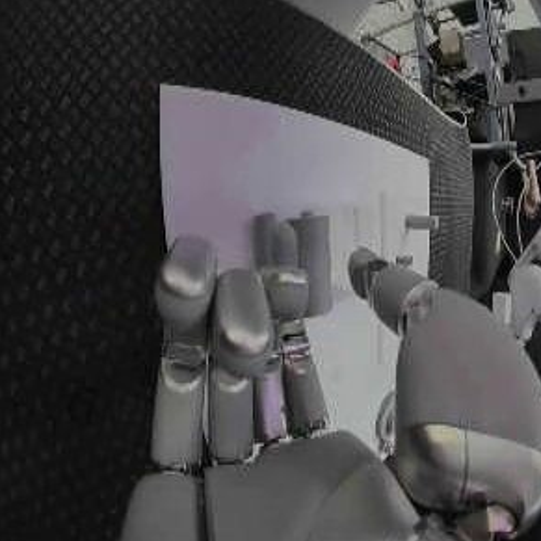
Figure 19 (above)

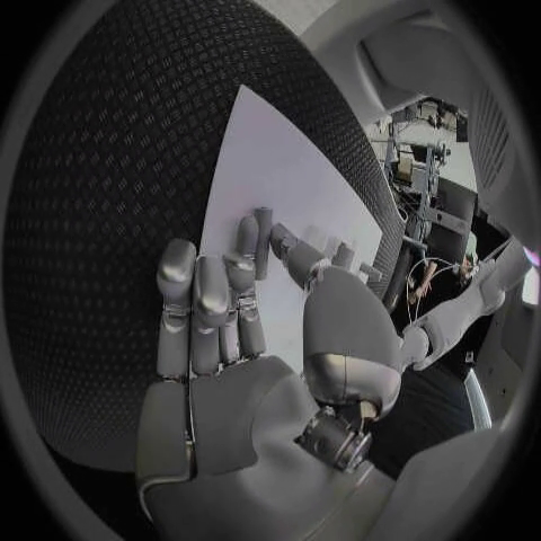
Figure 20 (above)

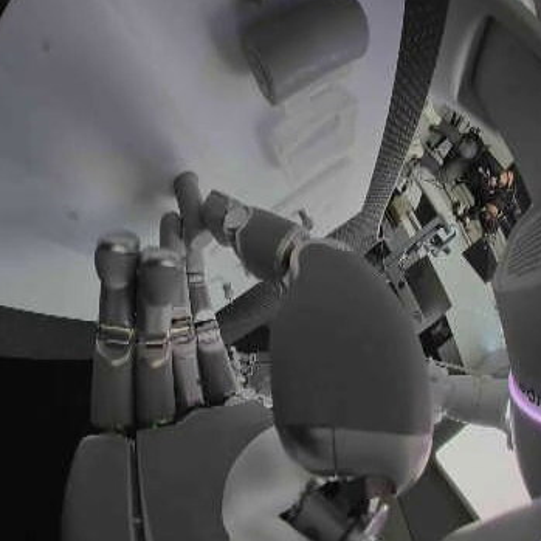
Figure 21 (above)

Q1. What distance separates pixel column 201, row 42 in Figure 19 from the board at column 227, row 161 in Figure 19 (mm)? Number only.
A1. 71

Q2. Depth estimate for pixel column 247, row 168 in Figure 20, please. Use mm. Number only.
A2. 110

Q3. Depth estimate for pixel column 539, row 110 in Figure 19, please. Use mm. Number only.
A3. 588

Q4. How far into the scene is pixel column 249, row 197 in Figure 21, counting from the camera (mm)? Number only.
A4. 187

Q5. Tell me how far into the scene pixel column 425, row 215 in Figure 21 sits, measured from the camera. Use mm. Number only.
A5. 1278

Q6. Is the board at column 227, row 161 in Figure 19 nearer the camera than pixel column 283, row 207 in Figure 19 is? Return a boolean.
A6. True

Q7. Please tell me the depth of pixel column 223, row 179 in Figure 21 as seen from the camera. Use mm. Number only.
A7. 155

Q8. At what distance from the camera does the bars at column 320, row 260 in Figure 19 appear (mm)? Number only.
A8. 172

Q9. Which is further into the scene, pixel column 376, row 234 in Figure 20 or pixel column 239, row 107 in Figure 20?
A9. pixel column 376, row 234 in Figure 20

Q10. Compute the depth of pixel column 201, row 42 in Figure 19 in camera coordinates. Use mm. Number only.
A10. 147

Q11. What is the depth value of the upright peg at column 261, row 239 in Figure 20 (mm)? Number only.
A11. 130

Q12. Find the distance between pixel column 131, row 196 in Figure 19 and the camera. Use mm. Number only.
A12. 137

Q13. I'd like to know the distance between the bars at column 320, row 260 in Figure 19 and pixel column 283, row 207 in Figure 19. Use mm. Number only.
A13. 47

